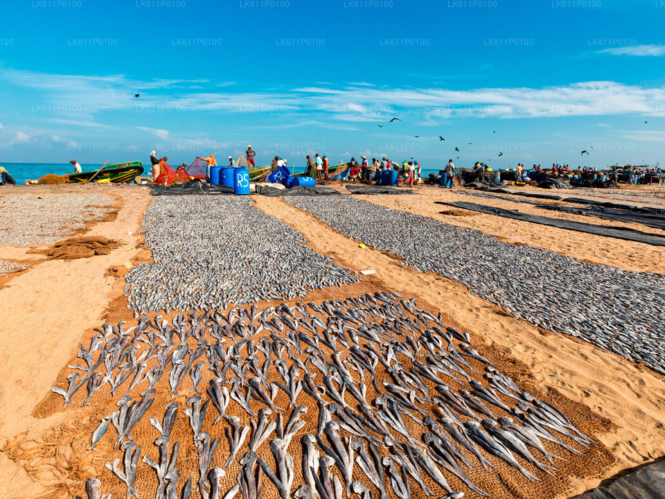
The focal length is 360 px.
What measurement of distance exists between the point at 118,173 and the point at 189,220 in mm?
18967

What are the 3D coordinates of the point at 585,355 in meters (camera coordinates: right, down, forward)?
(3.57, 1.49, 4.82)

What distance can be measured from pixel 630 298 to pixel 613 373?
2.89 m

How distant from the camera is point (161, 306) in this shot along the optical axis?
6.62m

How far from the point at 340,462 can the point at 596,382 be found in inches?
132

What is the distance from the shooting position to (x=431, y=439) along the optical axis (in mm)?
3369

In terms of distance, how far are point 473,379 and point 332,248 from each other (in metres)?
7.24

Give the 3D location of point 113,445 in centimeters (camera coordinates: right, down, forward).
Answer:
(-202, 183, 358)

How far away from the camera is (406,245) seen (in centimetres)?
1109

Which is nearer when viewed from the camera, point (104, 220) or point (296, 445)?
point (296, 445)

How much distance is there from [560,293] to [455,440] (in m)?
4.85

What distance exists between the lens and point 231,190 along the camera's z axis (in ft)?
83.5

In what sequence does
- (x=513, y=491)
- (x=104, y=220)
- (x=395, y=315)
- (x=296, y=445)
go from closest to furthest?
1. (x=513, y=491)
2. (x=296, y=445)
3. (x=395, y=315)
4. (x=104, y=220)

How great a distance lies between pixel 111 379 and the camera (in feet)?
15.1

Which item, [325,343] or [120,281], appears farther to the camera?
[120,281]

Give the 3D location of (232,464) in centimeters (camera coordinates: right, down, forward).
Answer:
(-86, 188, 329)

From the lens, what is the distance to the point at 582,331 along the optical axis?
5371mm

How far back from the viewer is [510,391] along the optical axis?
410cm

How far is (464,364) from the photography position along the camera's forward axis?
4705 millimetres

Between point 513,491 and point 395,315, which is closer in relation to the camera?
point 513,491

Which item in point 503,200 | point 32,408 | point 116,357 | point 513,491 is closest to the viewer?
point 513,491

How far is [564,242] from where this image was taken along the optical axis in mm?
11612

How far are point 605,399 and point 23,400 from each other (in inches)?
259
